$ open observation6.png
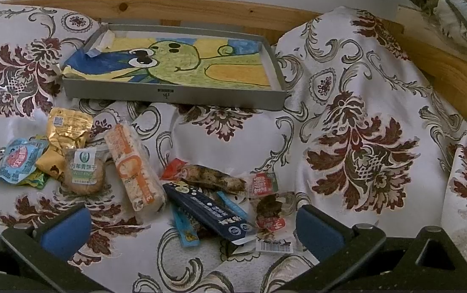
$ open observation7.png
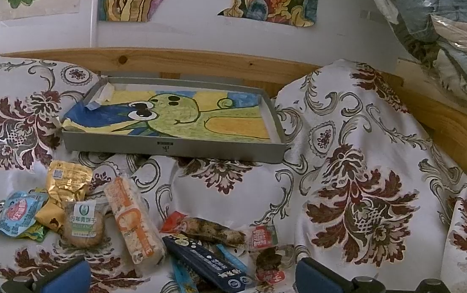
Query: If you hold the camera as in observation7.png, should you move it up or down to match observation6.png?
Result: down
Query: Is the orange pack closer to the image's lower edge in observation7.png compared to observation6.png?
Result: yes
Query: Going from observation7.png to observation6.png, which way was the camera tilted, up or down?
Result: down
